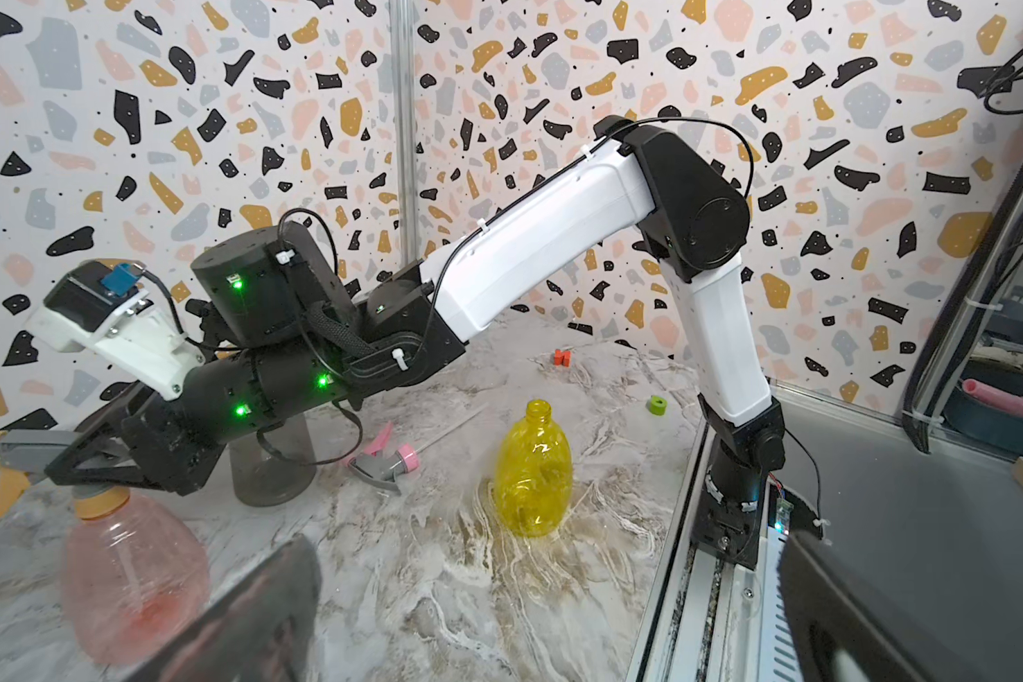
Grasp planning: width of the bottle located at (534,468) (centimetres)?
8.2 centimetres

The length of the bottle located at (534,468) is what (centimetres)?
14.2 centimetres

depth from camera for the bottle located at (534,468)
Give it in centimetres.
48.9 centimetres

